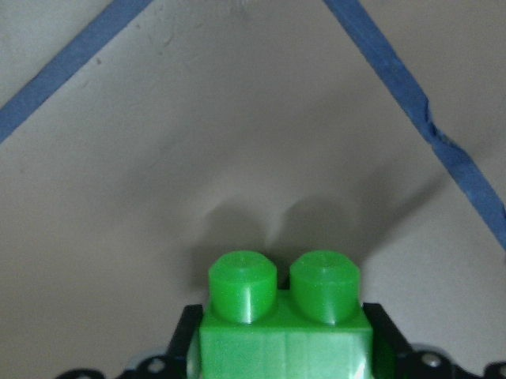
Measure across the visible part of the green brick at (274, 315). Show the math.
True size: about 5.9 cm
Edges: (205, 315), (364, 315)
Apparent size = 364 - 205 = 159 px
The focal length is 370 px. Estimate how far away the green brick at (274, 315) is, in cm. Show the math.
Distance = focal length * true size / apparent size = 370 * 5.9 / 159 = 13.7 cm
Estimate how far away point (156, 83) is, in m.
0.148
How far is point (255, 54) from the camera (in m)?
0.144
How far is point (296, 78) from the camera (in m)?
0.145
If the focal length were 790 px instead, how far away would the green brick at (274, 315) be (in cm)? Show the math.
Distance = focal length * true size / apparent size = 790 * 5.9 / 159 = 29.3 cm
